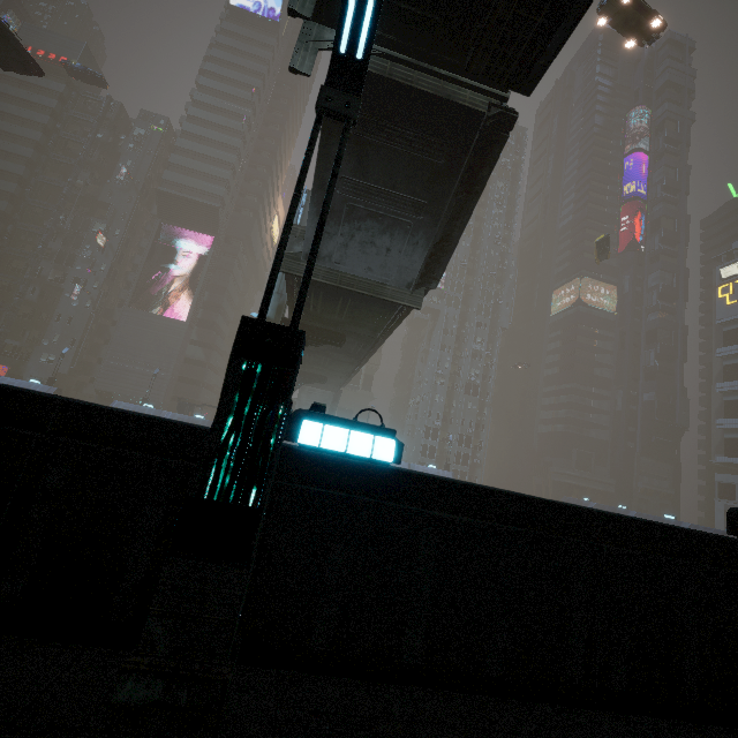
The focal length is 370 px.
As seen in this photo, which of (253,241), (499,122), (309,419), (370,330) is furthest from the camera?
(253,241)

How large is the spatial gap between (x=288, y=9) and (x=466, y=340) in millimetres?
63137

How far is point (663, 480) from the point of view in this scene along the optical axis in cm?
6594

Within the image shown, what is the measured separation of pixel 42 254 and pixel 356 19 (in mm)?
68906

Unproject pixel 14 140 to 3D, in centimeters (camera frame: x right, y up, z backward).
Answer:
(-5192, 3352, -5403)

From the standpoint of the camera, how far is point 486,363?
67750 mm

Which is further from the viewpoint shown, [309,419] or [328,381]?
[328,381]

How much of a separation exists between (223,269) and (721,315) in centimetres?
8404

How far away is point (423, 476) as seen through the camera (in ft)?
13.6

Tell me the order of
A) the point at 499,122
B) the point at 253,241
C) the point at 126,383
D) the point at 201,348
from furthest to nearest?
the point at 253,241, the point at 201,348, the point at 126,383, the point at 499,122

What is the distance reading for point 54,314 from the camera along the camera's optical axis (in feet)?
175

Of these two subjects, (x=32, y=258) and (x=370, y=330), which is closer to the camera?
(x=370, y=330)

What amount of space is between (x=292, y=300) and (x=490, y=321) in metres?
57.3

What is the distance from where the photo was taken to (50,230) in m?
53.2

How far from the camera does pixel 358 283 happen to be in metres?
13.6

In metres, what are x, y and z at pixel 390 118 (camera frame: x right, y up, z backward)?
(0.58, 6.83, -10.05)

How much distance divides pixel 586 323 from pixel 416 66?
75.3 m

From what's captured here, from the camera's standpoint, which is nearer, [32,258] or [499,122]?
[499,122]

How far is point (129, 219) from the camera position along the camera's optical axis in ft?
191

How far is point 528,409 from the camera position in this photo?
253 ft

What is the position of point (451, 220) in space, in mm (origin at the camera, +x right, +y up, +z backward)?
(2676, 4809, -11977)

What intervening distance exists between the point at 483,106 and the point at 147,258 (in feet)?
199

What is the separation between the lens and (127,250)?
59.3 m
